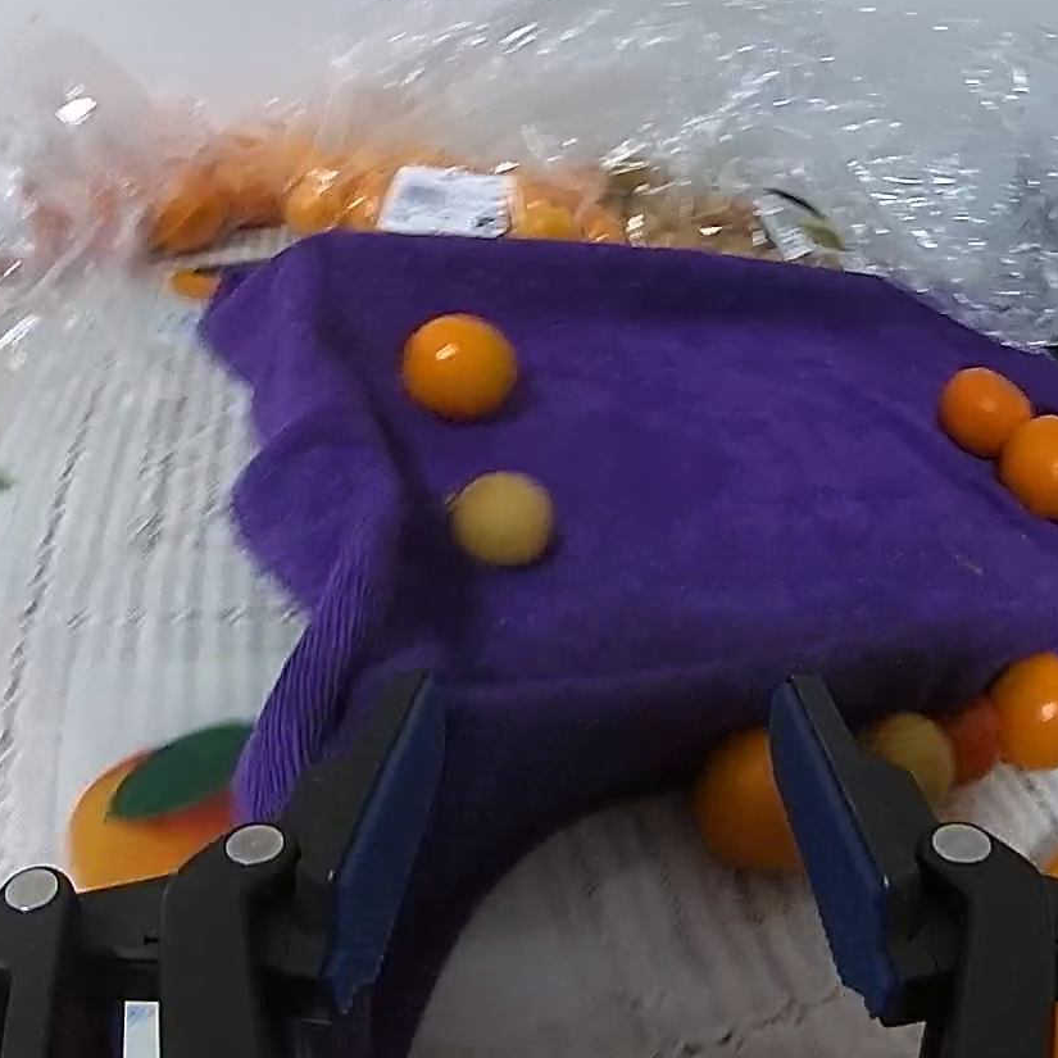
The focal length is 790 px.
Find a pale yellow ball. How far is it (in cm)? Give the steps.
Position in the image: (502, 516)
Endpoints: (450, 520), (554, 520)
Size in pixels = 554 - 450 = 104 px
True size ≈ 2.6 cm
Distance from the camera = focal length × true size / size in pixels = 790 × 2.6 / 104 = 19.8 cm
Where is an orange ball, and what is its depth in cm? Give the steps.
Position in the image: (461, 368)
Endpoints: (406, 341), (511, 393)
Size in pixels = √((511 - 406)² + (393 - 341)²) = 117 px
True size ≈ 3.6 cm
Distance from the camera = focal length × true size / size in pixels = 790 × 3.6 / 117 = 24.3 cm
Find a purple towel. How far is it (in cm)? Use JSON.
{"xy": [723, 487], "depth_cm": 25.1}
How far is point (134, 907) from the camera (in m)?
0.067
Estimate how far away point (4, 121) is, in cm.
21.5
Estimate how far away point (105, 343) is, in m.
0.245
